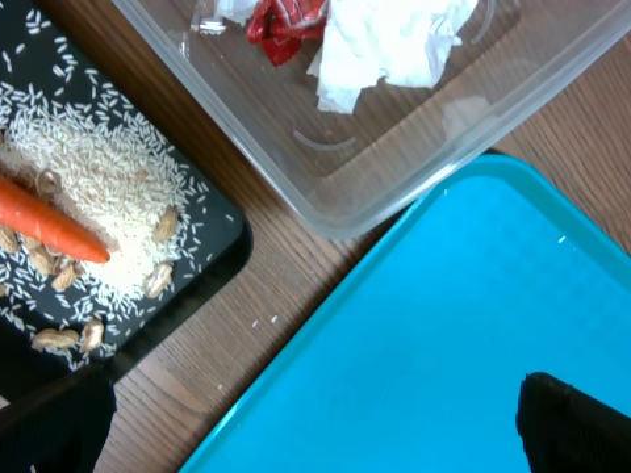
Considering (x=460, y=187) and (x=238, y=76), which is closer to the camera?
(x=238, y=76)

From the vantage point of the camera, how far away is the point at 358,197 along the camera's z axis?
0.209 metres

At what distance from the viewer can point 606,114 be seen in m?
0.272

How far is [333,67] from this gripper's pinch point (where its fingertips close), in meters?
0.171

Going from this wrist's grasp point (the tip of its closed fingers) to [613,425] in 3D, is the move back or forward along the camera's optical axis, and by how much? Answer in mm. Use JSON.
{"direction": "back", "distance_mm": 27}

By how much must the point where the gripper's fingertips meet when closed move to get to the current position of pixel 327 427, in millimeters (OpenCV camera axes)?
(10, 109, 224)

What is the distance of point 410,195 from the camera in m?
0.181

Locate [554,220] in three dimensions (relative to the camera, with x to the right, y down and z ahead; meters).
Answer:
(0.159, -0.011, 0.282)

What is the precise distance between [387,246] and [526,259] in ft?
0.325

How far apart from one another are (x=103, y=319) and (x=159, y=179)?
0.106 m

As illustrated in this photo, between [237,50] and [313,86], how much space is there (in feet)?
0.160

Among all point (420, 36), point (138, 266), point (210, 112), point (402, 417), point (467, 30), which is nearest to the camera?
point (210, 112)

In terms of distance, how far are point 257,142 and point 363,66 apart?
0.266 ft

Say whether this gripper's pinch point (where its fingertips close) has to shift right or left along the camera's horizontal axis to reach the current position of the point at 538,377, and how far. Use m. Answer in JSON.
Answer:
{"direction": "right", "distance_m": 0.048}

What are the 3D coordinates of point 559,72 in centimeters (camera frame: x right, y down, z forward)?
(9.7, -6.5, 16.8)

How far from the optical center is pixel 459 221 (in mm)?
282

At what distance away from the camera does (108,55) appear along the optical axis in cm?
25.1

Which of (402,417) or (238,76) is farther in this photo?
(402,417)

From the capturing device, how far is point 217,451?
12.60 inches

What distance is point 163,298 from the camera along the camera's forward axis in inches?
11.24

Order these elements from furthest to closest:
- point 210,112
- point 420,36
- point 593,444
point 420,36
point 210,112
point 593,444

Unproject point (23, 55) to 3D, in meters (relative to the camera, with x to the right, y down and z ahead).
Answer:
(-0.167, -0.103, 0.242)

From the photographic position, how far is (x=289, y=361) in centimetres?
30.4

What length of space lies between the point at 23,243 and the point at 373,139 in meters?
0.227

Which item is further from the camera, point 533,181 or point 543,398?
point 533,181

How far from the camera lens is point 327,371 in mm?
306

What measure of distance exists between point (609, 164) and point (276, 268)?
23.2 cm
